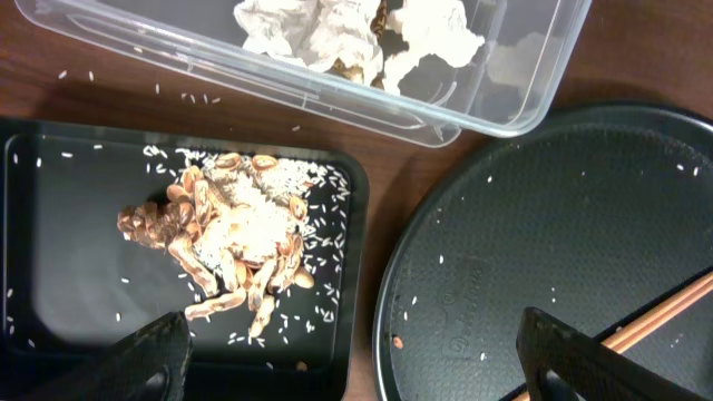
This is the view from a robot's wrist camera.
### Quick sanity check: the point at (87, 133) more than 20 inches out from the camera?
No

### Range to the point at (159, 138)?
9.9 inches

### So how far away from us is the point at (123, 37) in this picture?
10.0 inches

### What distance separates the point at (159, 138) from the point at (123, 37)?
3.1 inches

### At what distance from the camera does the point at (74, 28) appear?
9.9 inches

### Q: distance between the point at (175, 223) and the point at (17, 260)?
5.0 inches

